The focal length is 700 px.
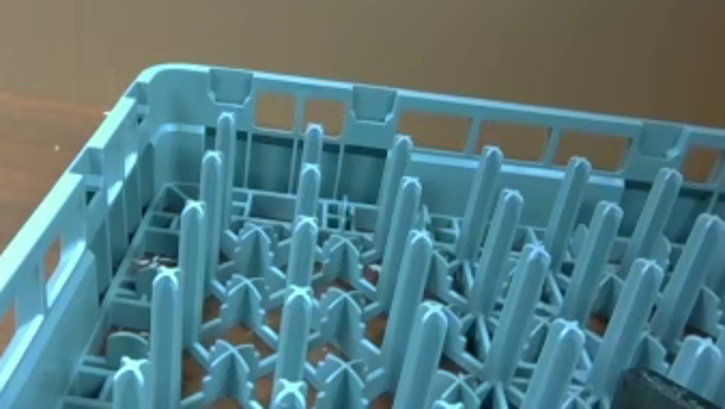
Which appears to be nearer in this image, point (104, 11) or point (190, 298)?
point (190, 298)

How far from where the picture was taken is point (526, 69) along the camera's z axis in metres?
0.599

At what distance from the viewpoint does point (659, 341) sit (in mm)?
416

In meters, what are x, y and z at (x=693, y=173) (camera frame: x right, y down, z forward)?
(0.223, -0.023, 0.504)

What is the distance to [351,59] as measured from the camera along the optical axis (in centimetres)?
59.1

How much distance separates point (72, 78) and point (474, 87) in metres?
0.355

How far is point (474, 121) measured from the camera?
46.4cm

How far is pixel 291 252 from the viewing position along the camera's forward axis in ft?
1.272

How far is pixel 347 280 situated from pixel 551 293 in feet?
0.394

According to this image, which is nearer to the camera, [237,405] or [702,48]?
[237,405]

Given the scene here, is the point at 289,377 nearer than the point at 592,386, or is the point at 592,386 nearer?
the point at 289,377

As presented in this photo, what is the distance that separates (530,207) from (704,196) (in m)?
0.117

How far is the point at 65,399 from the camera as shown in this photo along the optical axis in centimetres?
29.9

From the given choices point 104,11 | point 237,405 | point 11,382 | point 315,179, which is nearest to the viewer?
point 11,382

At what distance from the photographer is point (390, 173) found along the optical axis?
463 mm

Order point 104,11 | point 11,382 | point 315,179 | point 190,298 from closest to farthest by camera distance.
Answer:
point 11,382, point 190,298, point 315,179, point 104,11

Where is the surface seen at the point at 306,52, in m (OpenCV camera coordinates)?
(-0.048, -0.130, 0.588)

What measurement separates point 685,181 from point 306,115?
0.847 ft

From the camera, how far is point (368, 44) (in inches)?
23.02

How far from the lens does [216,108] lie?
456 millimetres

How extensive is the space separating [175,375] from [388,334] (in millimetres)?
118

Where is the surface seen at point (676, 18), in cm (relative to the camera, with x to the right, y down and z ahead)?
(24.9, -15.0, 57.9)

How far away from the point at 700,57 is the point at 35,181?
53.3cm
